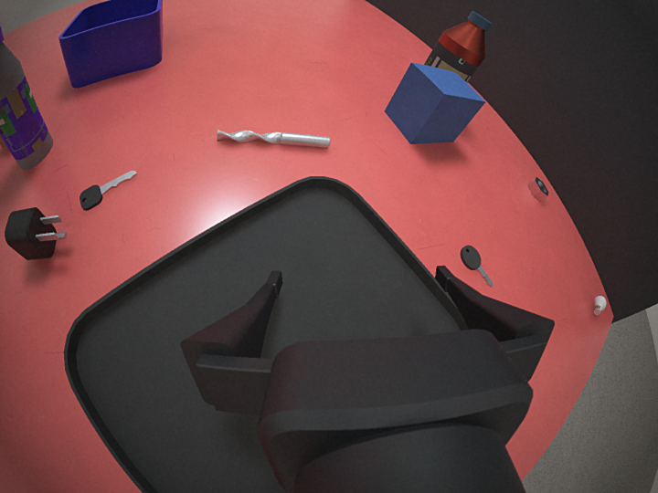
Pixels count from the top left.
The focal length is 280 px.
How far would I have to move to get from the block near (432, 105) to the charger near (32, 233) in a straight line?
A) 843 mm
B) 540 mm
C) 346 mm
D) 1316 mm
C) 346 mm
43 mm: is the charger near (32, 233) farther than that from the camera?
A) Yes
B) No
A) Yes
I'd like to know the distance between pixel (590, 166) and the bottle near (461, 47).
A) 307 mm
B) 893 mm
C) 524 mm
A) 307 mm
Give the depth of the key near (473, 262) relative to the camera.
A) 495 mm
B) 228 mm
B) 228 mm
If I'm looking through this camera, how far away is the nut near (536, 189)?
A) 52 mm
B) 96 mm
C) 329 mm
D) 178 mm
C) 329 mm
